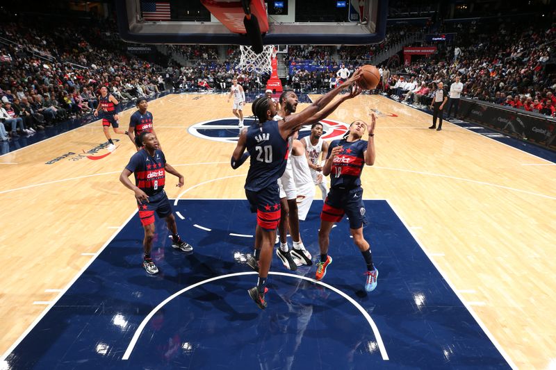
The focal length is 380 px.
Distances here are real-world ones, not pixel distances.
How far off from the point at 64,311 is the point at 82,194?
13.0ft

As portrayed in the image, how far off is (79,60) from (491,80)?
24431mm

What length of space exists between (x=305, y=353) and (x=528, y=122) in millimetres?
12052

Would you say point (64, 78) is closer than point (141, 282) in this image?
No

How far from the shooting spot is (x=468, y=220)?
252 inches

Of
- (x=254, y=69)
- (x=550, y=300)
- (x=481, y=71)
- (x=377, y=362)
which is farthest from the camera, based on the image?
(x=481, y=71)

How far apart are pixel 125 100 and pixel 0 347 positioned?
19740mm

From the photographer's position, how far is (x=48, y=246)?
548cm

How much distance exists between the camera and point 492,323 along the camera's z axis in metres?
3.91

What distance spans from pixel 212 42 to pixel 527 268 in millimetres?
4894

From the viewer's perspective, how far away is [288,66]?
1163 inches

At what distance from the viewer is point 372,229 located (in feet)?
19.8

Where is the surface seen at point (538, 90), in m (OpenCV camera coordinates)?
(11.06, -4.00, 15.96)

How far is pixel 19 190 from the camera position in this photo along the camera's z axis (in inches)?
303

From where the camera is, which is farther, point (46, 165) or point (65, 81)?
point (65, 81)

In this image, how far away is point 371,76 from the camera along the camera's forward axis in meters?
3.52

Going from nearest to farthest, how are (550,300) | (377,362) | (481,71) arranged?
(377,362) → (550,300) → (481,71)

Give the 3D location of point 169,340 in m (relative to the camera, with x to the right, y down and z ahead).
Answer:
(-1.04, 1.50, 3.63)

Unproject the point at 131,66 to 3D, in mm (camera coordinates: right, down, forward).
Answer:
(-11248, -9137, 28969)

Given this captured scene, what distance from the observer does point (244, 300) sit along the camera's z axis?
4277 millimetres

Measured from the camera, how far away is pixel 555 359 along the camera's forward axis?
3441mm

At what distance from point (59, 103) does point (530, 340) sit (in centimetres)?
1756

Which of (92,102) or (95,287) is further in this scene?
(92,102)
